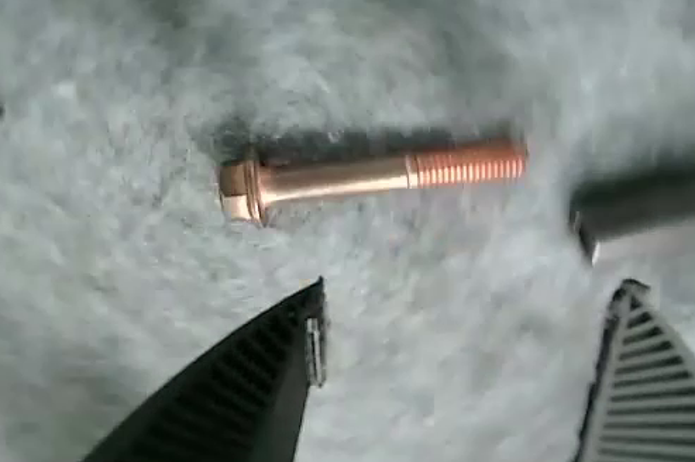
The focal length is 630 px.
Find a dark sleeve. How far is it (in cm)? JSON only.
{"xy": [647, 204], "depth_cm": 15.2}
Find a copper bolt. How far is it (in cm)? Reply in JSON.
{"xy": [372, 172], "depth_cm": 16.1}
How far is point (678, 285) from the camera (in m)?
0.174
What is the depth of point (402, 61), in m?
0.152
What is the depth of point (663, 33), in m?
0.148
